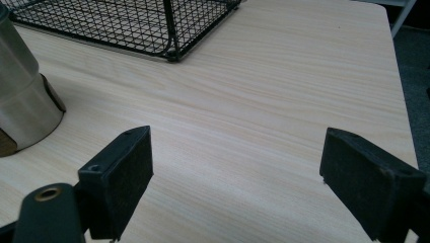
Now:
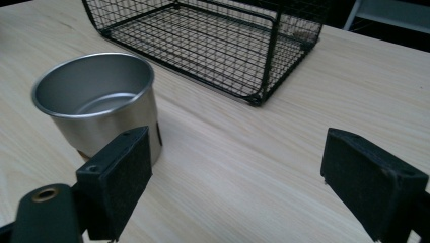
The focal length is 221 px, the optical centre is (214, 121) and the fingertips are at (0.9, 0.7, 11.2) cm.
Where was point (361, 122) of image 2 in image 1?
[283, 62]
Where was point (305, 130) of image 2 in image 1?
[226, 76]
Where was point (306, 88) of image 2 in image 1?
[229, 40]
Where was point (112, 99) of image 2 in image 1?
out of view
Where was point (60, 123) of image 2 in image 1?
out of view
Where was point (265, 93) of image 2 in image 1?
[179, 48]
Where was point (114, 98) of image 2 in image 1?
out of view
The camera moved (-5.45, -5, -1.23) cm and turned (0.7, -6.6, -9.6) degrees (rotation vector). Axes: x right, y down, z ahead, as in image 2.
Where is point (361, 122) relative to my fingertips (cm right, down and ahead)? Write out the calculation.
Match in image 1: (283, 62)
Lens distortion: small
Corrected for the turn = (283, 62) rotated by (-0.7, 6.6, 9.6) degrees = (321, 77)
Parallax in y = 77 - 122 = -45 px
Pixels from centre = 77 - 121 = -44 px
Depth = (focal length * move down - pixels from centre * move ahead) / parallax = (221 * (-5) - (-44) * (-1.23)) / (-45) = (-1105 - 54.12) / (-45) = -1159.12 / (-45) = 25.8 cm
Right of the camera ≈ 17.3 cm
Down from the camera ≈ 0.1 cm
Offset = (right, down, depth) - fingertips = (17.3, 0.1, 25.8) - (0.9, 0.7, 11.2) = (16.4, -0.6, 14.6) cm
Would the fingertips close on that exact spot? no
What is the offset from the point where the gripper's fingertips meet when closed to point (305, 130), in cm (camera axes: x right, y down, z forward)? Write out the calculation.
Match in image 1: (226, 76)
Lens distortion: small
Corrected for the turn = (226, 76) rotated by (-0.7, 6.6, 9.6) degrees = (259, 83)
Parallax in y = 83 - 130 = -47 px
Pixels from centre = 83 - 121 = -38 px
Depth = (focal length * move down - pixels from centre * move ahead) / parallax = (221 * (-5) - (-38) * (-1.23)) / (-47) = (-1105 - 46.74) / (-47) = -1151.74 / (-47) = 24.5 cm
Right of the camera = (x - centre x) * depth / focal length = (305 - 214) * 24.5 / 221 = 10.1 cm
Down from the camera = (y - centre y) * depth / focal length = (130 - 121) * 24.5 / 221 = 1.0 cm
Offset = (right, down, depth) - fingertips = (10.1, 1.0, 24.5) - (0.9, 0.7, 11.2) = (9.2, 0.3, 13.3) cm
Would the fingertips close on that exact spot? no
